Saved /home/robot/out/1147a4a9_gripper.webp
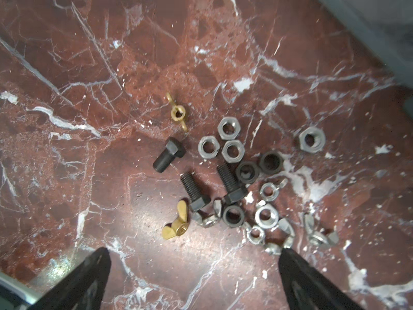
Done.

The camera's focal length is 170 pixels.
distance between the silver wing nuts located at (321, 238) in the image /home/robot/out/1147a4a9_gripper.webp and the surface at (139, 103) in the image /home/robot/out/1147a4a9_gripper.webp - 25.1 centimetres
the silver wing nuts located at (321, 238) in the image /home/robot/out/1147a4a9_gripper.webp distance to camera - 18.5 centimetres
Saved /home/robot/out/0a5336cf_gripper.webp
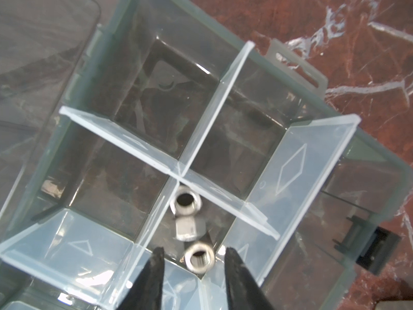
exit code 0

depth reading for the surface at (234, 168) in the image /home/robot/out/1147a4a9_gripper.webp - 20.8 centimetres
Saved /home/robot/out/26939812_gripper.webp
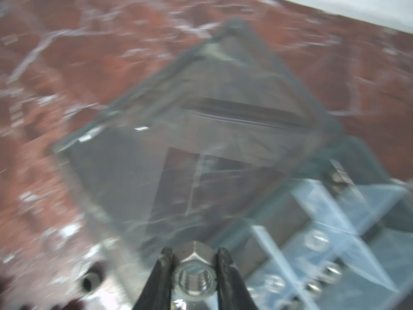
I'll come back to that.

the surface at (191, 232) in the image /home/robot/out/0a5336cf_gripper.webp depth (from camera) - 13.0 centimetres
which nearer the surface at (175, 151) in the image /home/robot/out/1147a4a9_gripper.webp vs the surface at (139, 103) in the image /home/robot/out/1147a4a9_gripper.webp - The surface at (175, 151) in the image /home/robot/out/1147a4a9_gripper.webp
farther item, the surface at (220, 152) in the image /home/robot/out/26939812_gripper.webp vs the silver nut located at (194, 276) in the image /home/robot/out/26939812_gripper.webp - The surface at (220, 152) in the image /home/robot/out/26939812_gripper.webp
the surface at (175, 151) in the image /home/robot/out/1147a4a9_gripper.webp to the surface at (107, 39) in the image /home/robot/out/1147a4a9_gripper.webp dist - 18.1 centimetres
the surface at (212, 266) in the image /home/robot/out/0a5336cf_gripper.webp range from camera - 14.0 centimetres
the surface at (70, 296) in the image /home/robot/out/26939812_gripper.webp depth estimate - 19.8 centimetres
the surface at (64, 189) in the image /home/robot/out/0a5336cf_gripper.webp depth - 12.9 centimetres
